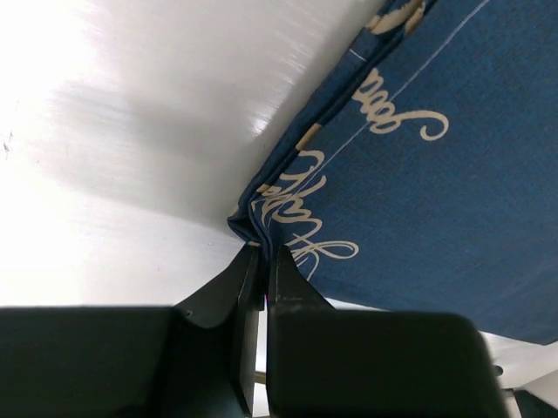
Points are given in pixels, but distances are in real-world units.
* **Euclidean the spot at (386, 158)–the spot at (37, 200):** 12.2 cm.
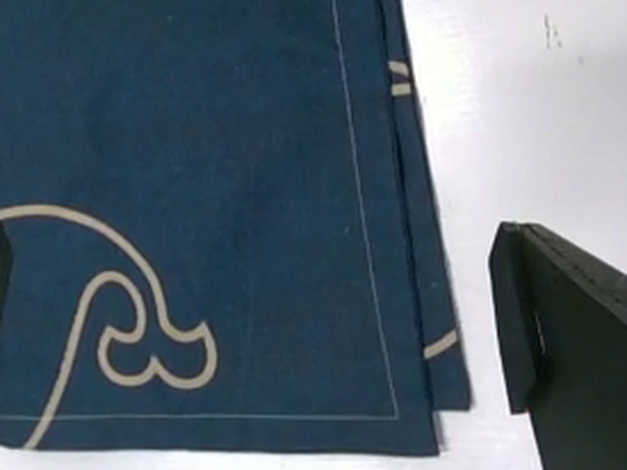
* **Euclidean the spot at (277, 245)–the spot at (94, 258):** 9.5 cm.
